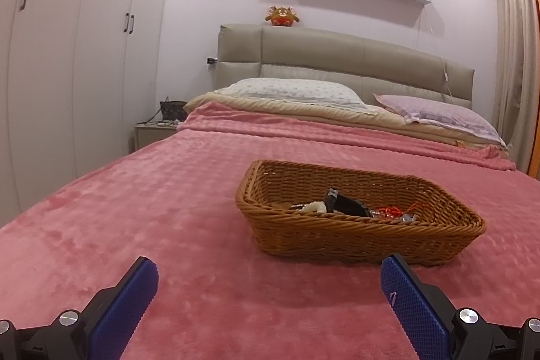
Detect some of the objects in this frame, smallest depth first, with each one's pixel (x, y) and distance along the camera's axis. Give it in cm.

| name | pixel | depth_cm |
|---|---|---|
| brown wicker basket | [445, 227] | 24.0 |
| black plastic object | [334, 200] | 30.1 |
| red string | [394, 212] | 36.5 |
| pink pillow | [413, 109] | 121.5 |
| white pillow | [318, 92] | 125.3 |
| white nightstand | [146, 134] | 164.4 |
| red plush toy | [280, 16] | 166.5 |

